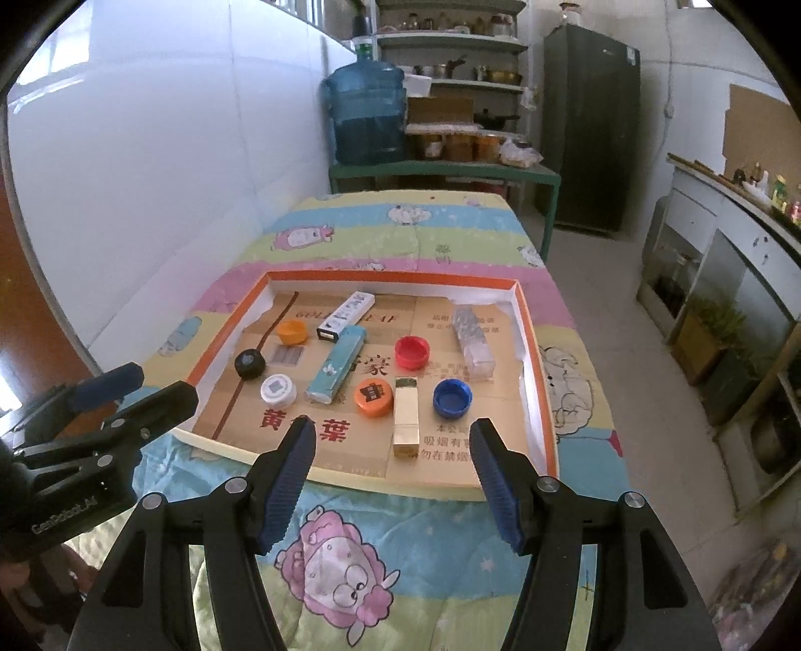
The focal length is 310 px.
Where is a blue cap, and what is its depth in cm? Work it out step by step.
Location: (451, 394)
Opposite edges: (433, 398), (471, 398)
Size in pixels = 471 − 433 = 38 px
Actual size ≈ 3.0 cm
Depth = focal length × actual size ÷ size in pixels = 310 × 3.0 ÷ 38 = 24.5 cm
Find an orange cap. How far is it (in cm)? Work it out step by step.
Location: (374, 394)
Opposite edges: (368, 378), (378, 416)
Size in pixels = √((378 − 368)² + (416 − 378)²) = 39 px
Actual size ≈ 3.1 cm
Depth = focal length × actual size ÷ size in pixels = 310 × 3.1 ÷ 39 = 24.6 cm
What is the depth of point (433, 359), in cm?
27.3
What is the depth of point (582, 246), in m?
1.597
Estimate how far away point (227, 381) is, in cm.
26.5
